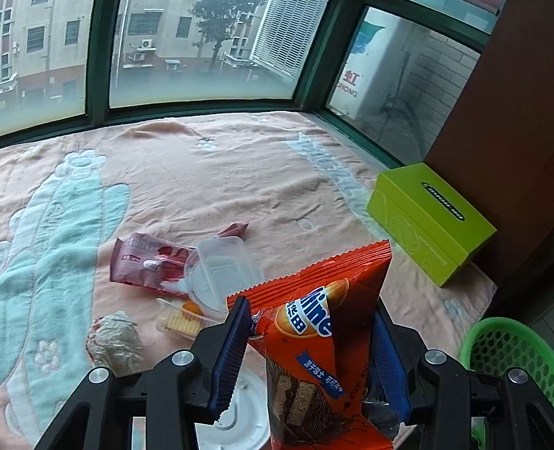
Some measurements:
Q1. Report the point-to-point distance between the spot at (229, 75) and the spot at (77, 262). Report lengths in cm. Roughly is fine. Leave out the unit.
A1. 61

Q2. Report the point-to-point distance between the spot at (530, 89) and the spot at (465, 74). Report lengths in cm. Roughly is fine. Leave out the unit.
A2. 80

Q3. Report the point-to-point distance between the spot at (368, 318) and the spot at (545, 194). Report lengths in cm. Roughly is fine. Leave out the unit.
A3. 51

